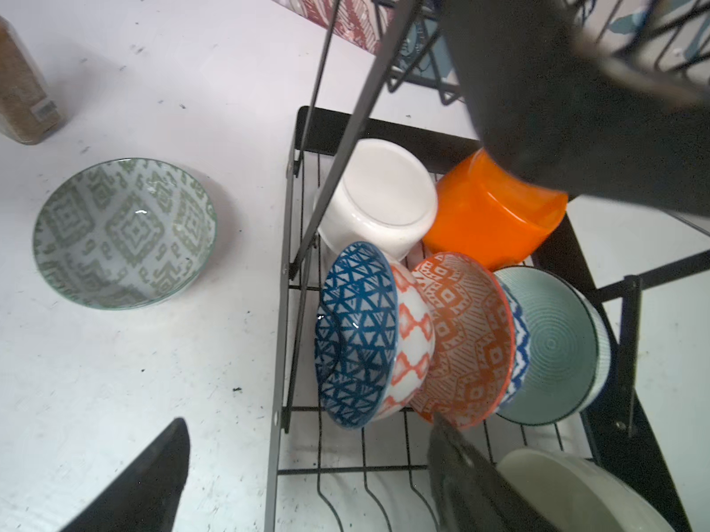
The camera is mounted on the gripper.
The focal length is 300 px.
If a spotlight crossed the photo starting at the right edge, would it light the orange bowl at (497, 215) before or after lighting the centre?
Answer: before
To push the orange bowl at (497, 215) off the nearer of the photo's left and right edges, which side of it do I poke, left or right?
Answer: left
